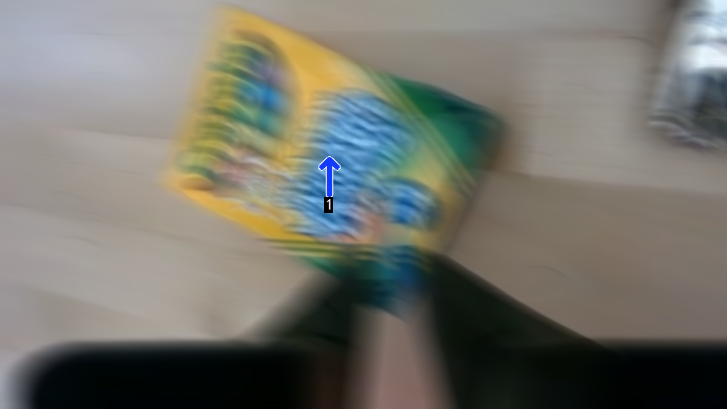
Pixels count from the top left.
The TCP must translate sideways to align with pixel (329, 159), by 2.0 cm to the left.
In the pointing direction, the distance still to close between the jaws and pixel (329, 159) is 1.4 cm.
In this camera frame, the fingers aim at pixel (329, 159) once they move up.
